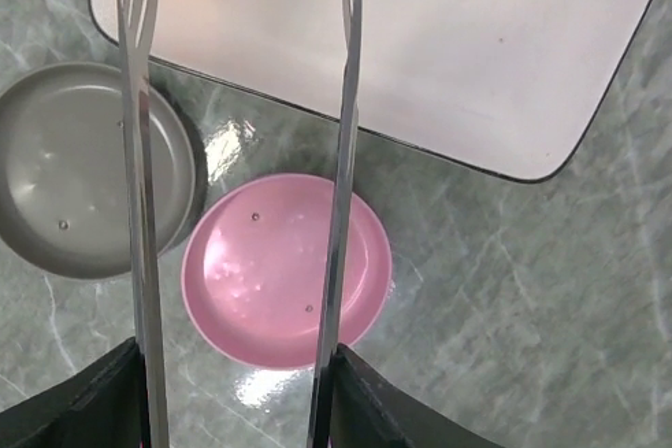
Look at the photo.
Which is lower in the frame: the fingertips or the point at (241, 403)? the point at (241, 403)
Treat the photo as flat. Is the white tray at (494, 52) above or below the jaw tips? above
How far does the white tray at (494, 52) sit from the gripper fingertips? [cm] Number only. 22.0
